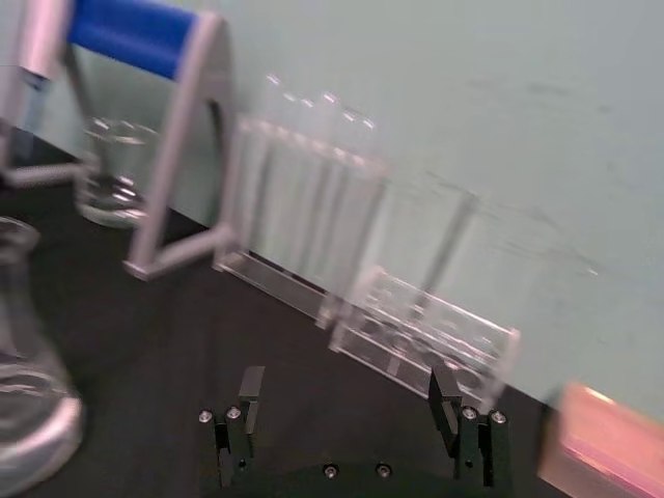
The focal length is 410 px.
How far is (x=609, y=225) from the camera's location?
0.354 m

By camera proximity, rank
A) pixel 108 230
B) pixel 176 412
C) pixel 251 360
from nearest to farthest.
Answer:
pixel 176 412 < pixel 251 360 < pixel 108 230

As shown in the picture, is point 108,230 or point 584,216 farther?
point 108,230

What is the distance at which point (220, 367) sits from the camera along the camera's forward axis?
0.355 metres

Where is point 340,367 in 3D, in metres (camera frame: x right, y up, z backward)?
(0.011, -0.115, -0.395)

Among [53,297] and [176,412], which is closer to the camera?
[176,412]

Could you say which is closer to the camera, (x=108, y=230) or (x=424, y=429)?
(x=424, y=429)

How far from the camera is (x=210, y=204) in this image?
22.95 inches

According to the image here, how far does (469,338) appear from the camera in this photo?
1.409 feet

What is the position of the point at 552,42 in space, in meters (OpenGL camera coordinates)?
(0.185, 0.173, -0.336)

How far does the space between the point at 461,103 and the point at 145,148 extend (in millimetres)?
368

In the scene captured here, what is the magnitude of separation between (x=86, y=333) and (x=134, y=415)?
0.333 ft

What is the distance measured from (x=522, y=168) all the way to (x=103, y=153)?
1.504 feet

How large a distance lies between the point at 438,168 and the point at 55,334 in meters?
0.380

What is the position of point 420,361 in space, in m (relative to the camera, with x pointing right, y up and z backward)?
(0.095, -0.117, -0.424)

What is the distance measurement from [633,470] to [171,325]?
0.397 metres

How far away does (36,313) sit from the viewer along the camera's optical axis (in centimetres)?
35.6

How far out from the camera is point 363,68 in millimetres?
421

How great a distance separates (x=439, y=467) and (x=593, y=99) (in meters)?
0.325

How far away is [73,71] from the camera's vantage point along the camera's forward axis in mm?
551

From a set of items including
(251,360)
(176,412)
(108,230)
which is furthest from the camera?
(108,230)

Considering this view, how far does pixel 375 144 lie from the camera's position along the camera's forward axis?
43.7cm

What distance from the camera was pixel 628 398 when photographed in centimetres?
38.6
